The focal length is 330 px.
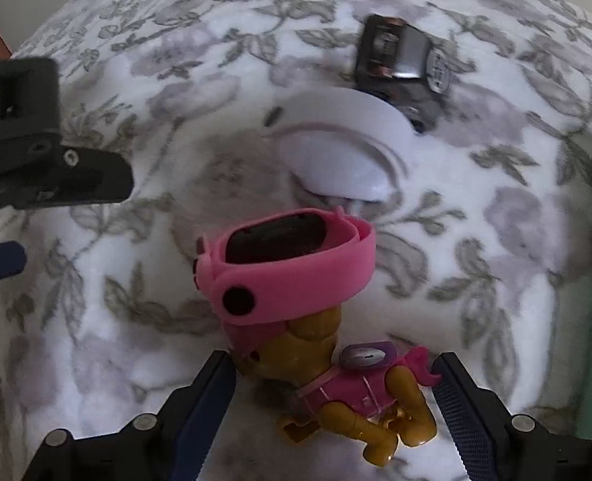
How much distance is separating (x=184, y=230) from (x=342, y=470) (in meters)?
0.126

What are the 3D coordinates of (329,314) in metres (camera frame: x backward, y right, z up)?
(-0.089, 0.009, -0.020)

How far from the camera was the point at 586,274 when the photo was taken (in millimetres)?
112

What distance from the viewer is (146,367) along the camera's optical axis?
0.431 feet

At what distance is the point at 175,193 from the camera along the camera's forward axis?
0.538 feet

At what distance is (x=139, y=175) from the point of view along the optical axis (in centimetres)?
17.4

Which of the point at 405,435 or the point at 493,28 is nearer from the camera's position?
the point at 405,435

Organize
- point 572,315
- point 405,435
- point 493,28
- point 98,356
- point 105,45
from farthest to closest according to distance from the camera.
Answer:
1. point 105,45
2. point 493,28
3. point 98,356
4. point 572,315
5. point 405,435

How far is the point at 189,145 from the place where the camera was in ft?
0.576

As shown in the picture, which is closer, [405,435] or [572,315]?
[405,435]

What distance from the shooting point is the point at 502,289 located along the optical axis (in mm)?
119

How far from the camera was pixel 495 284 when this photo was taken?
12.0cm

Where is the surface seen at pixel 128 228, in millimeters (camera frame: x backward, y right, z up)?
(-161, -89, 8)

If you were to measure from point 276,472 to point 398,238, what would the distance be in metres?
0.108

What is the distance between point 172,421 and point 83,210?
0.513ft

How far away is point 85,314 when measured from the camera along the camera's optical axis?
0.147 meters

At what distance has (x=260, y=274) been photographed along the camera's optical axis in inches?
3.17

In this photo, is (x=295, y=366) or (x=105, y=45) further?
(x=105, y=45)

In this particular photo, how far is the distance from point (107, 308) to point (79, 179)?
0.273 ft

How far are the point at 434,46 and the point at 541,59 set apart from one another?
155 millimetres

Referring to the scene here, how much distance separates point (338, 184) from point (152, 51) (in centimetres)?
20.9

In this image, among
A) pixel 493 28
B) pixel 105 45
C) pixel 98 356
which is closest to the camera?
pixel 98 356

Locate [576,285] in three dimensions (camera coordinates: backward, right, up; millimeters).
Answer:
(-112, 127, -18)
